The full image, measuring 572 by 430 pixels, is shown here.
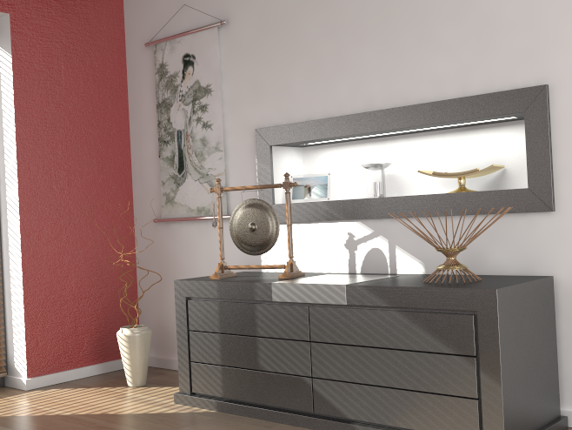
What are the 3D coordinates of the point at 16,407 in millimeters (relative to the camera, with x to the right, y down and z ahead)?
(-1354, 969, 3859)

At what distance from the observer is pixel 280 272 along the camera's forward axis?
13.4ft

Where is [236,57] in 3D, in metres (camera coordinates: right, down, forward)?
(-0.28, -0.87, 4.25)

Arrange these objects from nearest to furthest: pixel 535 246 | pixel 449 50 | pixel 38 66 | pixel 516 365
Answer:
pixel 516 365 < pixel 535 246 < pixel 449 50 < pixel 38 66

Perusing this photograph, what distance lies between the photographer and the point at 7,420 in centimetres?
360

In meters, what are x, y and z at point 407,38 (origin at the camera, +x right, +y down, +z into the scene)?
(0.56, -0.81, 3.54)

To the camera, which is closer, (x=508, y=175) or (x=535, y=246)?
(x=535, y=246)

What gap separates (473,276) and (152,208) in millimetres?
2241

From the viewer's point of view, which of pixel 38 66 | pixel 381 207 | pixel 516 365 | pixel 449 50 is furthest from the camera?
pixel 38 66

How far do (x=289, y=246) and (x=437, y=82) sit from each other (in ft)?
3.32

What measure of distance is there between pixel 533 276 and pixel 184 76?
2363 mm

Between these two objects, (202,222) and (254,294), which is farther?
(202,222)

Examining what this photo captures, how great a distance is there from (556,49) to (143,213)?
2707mm

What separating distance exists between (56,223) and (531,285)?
2741mm

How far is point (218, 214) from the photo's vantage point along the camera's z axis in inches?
150

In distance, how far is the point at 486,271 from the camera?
332 cm

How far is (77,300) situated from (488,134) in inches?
99.6

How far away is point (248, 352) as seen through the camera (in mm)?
3484

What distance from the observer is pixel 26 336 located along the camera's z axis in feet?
14.0

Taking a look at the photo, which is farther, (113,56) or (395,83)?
(113,56)

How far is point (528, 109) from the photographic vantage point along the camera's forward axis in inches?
124

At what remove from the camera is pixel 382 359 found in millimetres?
3014

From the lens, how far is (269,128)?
4082 millimetres
